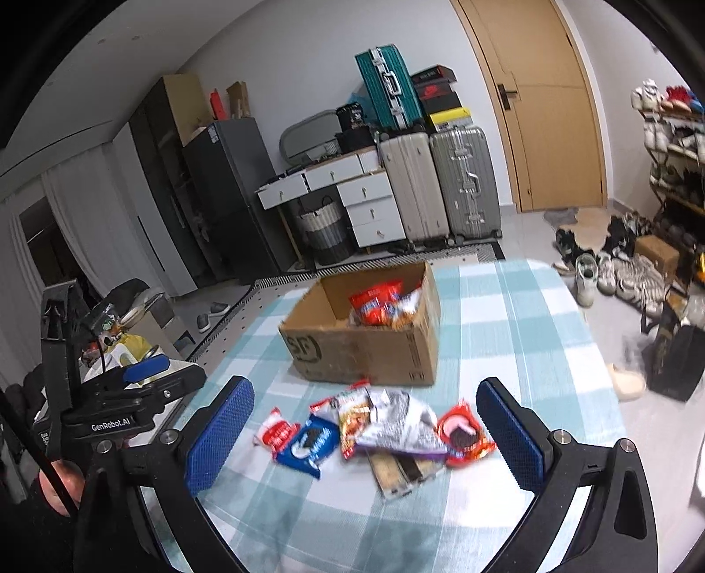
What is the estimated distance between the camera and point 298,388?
429mm

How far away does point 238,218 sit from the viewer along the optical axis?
7.350 ft

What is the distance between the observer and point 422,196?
5.819 feet

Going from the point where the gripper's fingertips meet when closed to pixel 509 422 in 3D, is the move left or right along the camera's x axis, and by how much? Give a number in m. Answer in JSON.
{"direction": "right", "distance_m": 0.047}

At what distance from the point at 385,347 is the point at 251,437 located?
0.853 feet

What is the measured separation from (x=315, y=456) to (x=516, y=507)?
0.24 metres

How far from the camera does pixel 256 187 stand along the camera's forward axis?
2200mm

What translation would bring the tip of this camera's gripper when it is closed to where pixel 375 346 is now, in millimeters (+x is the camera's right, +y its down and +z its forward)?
(12, 16, 212)

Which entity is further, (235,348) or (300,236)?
(300,236)

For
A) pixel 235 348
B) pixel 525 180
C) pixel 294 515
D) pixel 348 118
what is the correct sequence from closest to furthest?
1. pixel 294 515
2. pixel 235 348
3. pixel 348 118
4. pixel 525 180

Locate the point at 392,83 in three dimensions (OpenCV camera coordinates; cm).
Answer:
(18.9, -152.3, 138.6)

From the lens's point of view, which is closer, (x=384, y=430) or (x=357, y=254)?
(x=384, y=430)

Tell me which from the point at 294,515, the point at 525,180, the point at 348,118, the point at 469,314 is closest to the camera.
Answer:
the point at 294,515

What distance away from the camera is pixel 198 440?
62 mm

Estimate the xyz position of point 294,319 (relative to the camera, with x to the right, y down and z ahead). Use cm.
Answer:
(-11.4, 2.3, 42.4)

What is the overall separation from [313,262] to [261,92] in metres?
1.90

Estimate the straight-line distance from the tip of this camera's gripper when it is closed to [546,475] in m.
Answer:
0.09

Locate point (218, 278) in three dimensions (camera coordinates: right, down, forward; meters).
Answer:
(-1.740, -0.311, 2.866)

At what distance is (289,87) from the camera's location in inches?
73.84

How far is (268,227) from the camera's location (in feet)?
7.60

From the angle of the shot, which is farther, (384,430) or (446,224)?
(446,224)

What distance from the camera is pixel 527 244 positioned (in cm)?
161.8

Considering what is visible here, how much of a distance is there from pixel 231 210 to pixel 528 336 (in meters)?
2.56

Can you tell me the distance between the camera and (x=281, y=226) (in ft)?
8.00

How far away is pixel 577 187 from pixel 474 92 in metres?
1.34

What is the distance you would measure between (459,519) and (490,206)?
6.232ft

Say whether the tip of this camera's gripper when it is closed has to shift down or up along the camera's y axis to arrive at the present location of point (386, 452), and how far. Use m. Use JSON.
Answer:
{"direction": "down", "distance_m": 0.138}
